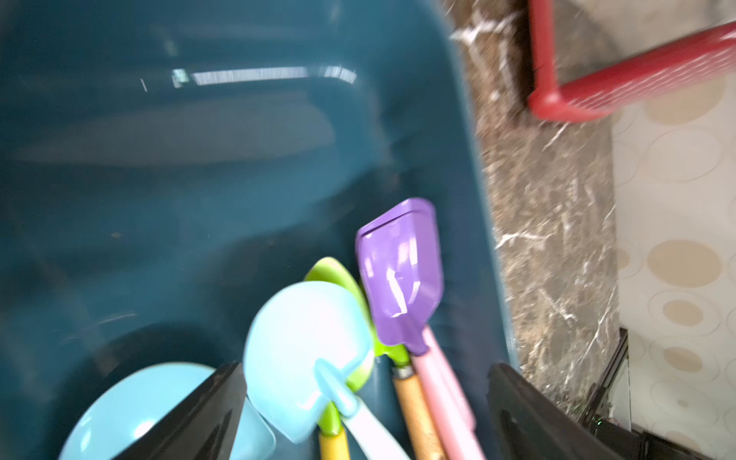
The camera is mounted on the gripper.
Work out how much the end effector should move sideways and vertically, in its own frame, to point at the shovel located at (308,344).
The gripper should go 3.2 cm to the left and 3.0 cm down.
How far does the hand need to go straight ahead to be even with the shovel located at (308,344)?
It's 3.9 cm.
